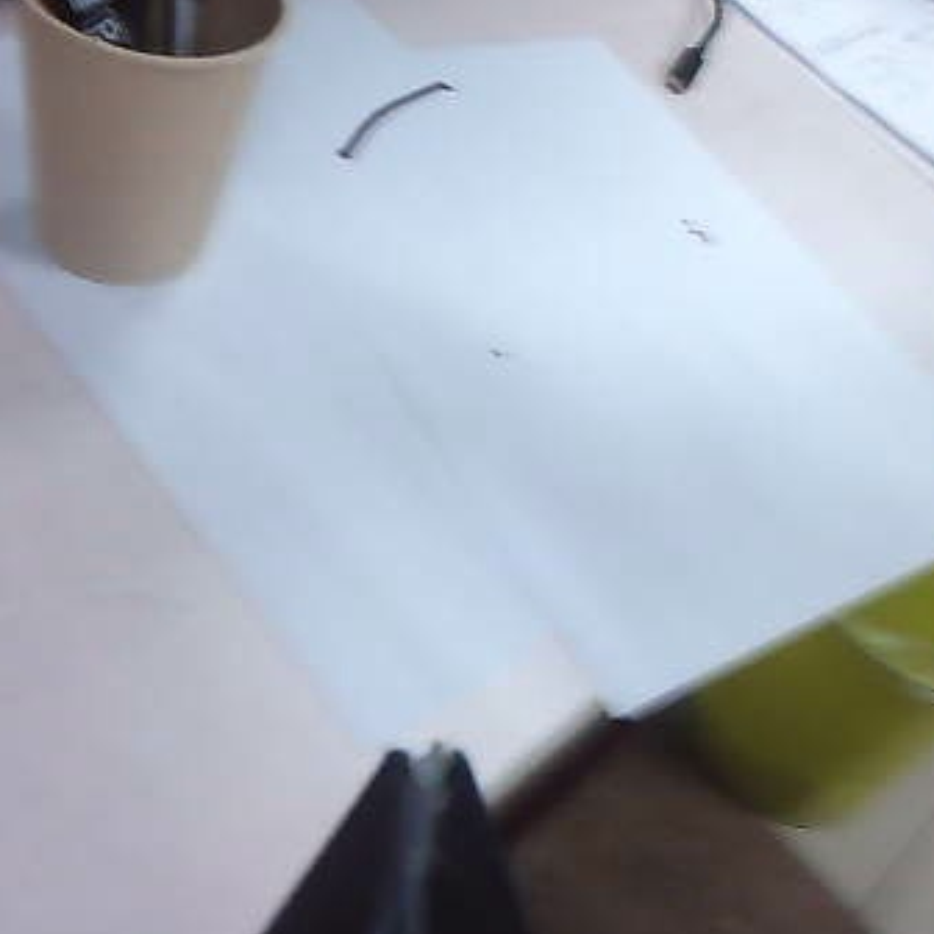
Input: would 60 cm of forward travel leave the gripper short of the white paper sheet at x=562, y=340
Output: no
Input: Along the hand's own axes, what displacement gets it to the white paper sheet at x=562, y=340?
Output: right: 0.9 cm, then down: 15.2 cm, then forward: 31.6 cm
